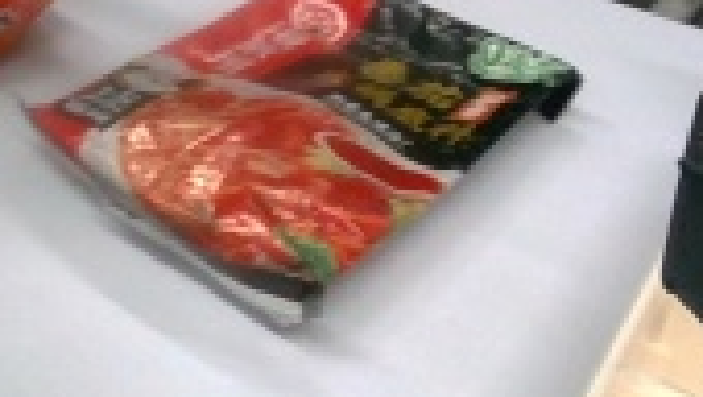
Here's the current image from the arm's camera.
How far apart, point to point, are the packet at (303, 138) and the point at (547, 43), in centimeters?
18.9
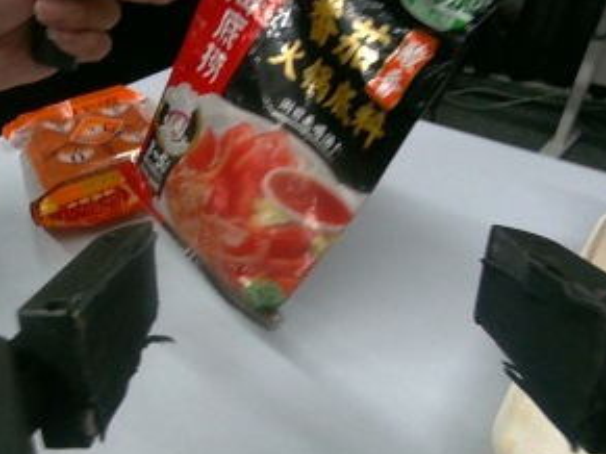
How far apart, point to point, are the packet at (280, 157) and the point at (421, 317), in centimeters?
15.6
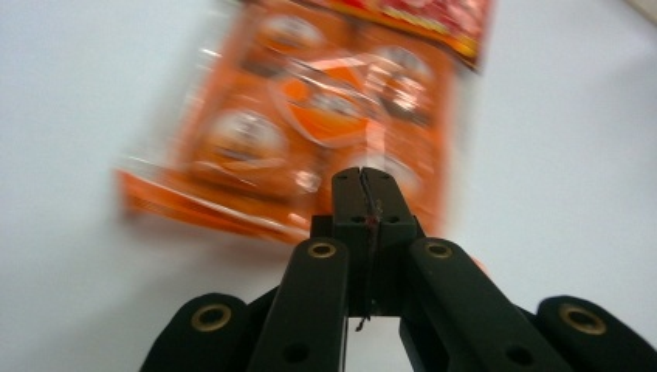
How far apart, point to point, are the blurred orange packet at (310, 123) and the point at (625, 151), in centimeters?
23.1
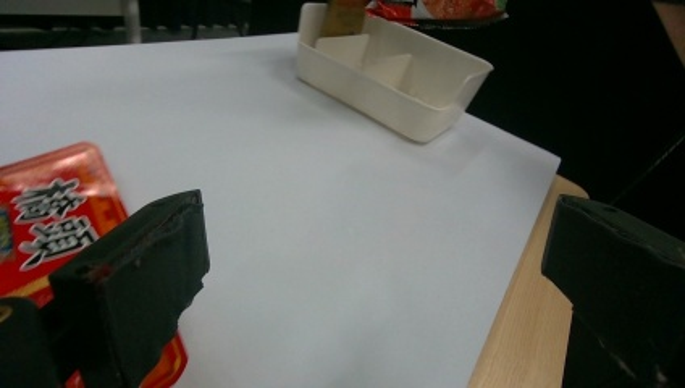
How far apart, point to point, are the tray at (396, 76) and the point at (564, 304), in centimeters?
35.5
